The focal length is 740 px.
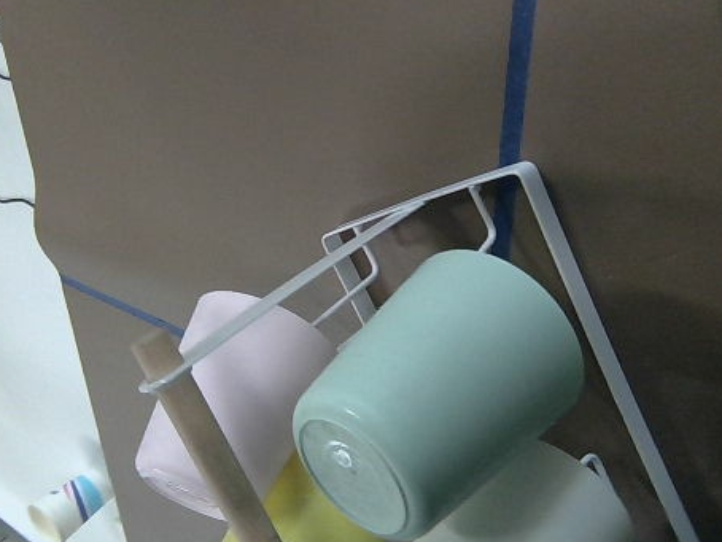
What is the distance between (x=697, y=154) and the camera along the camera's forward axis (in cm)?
28.8

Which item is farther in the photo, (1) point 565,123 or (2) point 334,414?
(1) point 565,123

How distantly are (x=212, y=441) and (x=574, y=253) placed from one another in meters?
0.182

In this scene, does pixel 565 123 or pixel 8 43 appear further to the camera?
pixel 8 43

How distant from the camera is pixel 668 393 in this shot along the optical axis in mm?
337

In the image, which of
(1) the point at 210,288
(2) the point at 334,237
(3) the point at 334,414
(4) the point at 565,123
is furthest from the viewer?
(1) the point at 210,288

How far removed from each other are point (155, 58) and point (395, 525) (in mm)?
330

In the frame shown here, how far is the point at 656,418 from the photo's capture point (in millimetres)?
347

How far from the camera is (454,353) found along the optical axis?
0.766ft

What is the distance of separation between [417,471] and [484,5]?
0.658 ft

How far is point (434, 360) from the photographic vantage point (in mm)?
231

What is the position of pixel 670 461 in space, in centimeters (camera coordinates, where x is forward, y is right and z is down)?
(35.3, 14.7, 9.1)

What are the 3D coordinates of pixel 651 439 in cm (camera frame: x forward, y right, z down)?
(35.1, 13.8, 8.0)

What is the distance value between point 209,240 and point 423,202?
0.621ft

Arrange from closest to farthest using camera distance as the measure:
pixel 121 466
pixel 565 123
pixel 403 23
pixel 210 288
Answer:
pixel 565 123, pixel 403 23, pixel 210 288, pixel 121 466

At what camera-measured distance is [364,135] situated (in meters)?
0.380

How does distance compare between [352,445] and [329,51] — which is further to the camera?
[329,51]

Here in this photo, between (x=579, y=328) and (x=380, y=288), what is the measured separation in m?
0.116

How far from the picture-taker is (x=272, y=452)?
31.7 centimetres

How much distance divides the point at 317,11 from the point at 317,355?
0.169m

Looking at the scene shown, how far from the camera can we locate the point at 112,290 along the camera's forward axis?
593 millimetres

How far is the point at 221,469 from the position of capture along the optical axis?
0.846ft

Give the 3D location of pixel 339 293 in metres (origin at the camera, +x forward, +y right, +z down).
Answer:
(0.438, -0.013, 0.013)
